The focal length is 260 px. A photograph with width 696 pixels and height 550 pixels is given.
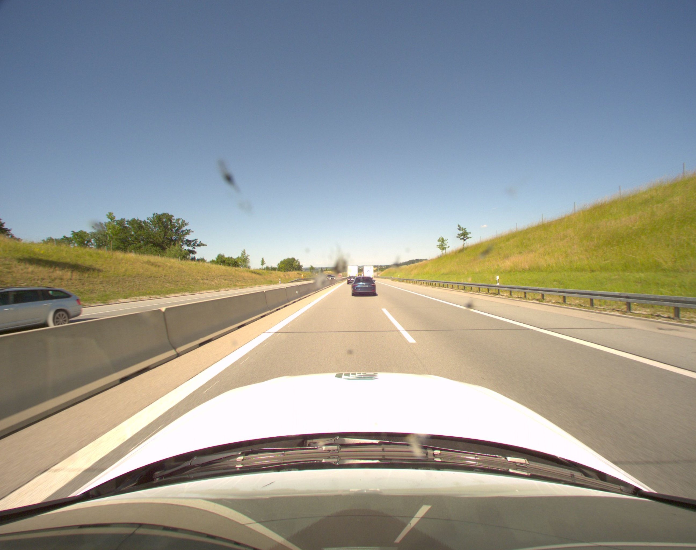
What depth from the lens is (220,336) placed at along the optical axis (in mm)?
6935

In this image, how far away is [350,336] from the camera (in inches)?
253

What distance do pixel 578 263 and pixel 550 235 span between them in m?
12.3

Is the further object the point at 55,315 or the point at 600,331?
the point at 55,315

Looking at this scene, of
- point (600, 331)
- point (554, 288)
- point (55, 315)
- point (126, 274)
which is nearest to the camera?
point (600, 331)

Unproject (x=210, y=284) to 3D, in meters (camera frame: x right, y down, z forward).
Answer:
(-20.13, 1.50, 36.85)

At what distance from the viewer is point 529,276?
18243 mm

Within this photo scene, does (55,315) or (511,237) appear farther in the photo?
(511,237)

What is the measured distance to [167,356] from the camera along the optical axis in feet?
16.4

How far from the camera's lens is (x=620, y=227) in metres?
16.6

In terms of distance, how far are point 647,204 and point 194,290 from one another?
136 feet

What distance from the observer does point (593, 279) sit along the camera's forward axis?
13.2m

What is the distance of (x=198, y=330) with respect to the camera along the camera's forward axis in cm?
627

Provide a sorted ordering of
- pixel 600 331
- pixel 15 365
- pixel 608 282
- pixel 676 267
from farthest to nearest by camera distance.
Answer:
pixel 608 282, pixel 676 267, pixel 600 331, pixel 15 365

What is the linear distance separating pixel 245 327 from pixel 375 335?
4246mm

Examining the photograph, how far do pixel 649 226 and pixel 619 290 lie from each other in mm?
6711

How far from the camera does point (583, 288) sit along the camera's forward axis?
42.2 feet

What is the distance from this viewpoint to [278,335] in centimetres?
683

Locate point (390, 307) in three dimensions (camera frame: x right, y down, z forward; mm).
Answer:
(1741, 1569, 12232)

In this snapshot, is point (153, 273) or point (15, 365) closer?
point (15, 365)

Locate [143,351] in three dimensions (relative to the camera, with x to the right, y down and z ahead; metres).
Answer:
(-3.72, 1.37, 4.63)

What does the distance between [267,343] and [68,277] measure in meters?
24.7

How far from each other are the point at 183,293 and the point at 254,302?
73.7ft
